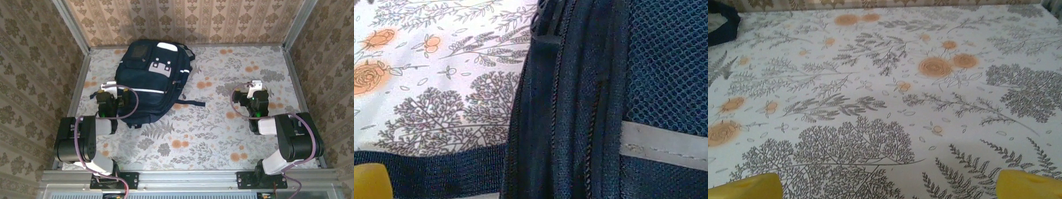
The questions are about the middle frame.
* **the navy webbing strap at [419, 171] L-R distance from jaws:** left 0.074 m
* **remaining fingertip advance to the navy webbing strap at [419, 171]:** 0.067 m
